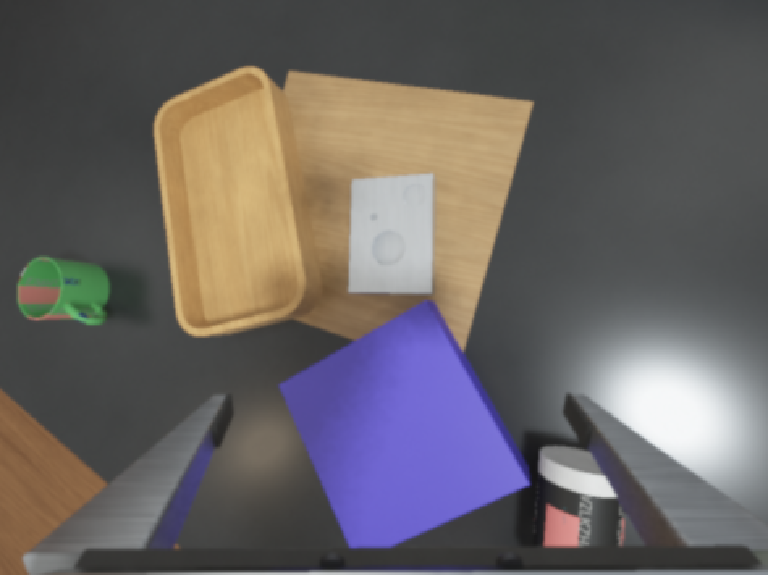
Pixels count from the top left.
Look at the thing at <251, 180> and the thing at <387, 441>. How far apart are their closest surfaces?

approximately 5.8 cm

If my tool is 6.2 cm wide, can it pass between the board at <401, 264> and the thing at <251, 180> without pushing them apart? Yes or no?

no

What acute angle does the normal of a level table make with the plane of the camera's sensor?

approximately 73°

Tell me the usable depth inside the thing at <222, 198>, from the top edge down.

approximately 3.5 cm

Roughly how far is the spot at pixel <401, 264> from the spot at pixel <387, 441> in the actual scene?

approximately 16.8 cm

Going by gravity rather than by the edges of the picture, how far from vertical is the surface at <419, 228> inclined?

approximately 90°

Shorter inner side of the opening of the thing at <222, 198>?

approximately 14.7 cm

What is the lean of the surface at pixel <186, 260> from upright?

approximately 0°

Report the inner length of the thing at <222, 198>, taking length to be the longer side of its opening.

approximately 27.3 cm

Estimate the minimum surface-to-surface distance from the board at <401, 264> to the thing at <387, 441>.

approximately 0.7 cm

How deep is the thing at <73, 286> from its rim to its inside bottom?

approximately 5.7 cm

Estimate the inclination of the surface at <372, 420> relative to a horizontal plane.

approximately 0°

